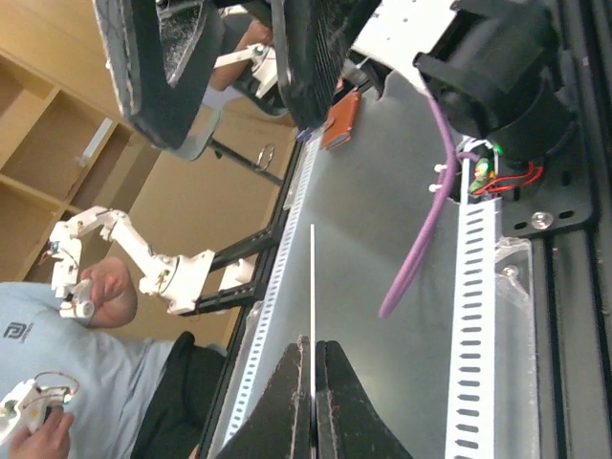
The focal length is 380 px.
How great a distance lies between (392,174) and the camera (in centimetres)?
52.3

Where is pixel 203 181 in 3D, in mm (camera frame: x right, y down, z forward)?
(-764, -382, 2892)

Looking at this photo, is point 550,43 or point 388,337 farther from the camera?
point 388,337

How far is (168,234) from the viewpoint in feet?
9.165

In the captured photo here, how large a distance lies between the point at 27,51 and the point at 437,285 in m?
3.426

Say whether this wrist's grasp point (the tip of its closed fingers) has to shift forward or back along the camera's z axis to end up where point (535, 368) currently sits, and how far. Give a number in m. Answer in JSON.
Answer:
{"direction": "forward", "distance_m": 0.174}

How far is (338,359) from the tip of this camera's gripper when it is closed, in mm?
17

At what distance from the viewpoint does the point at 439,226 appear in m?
0.407

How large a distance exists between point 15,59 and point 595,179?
347.7 centimetres

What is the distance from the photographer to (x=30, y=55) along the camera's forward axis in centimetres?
269.3

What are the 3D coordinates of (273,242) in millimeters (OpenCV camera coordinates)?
(-54, 22, 722)

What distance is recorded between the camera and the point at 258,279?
2.343 feet

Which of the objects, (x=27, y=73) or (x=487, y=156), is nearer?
(x=487, y=156)

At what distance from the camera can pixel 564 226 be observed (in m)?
0.290

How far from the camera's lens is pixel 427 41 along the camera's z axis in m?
0.286

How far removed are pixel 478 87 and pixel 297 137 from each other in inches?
24.95

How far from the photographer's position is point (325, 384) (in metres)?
0.071

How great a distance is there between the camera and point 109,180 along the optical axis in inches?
117.76

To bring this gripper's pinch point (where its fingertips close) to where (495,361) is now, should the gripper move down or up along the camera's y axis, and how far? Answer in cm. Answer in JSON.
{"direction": "down", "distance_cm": 7.1}

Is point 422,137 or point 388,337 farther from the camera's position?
point 422,137

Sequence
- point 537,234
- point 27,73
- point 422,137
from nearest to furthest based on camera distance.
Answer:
point 537,234
point 422,137
point 27,73

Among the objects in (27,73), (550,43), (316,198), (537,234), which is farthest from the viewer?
(27,73)

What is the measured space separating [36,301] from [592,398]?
115.5cm

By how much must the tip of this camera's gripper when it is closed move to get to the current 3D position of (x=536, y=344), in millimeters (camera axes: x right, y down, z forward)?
(171, 51, 179)

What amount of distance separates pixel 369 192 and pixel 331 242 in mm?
95

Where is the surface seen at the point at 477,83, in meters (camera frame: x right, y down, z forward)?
(0.125, -0.104, 0.264)

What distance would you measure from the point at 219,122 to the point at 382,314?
6.951 ft
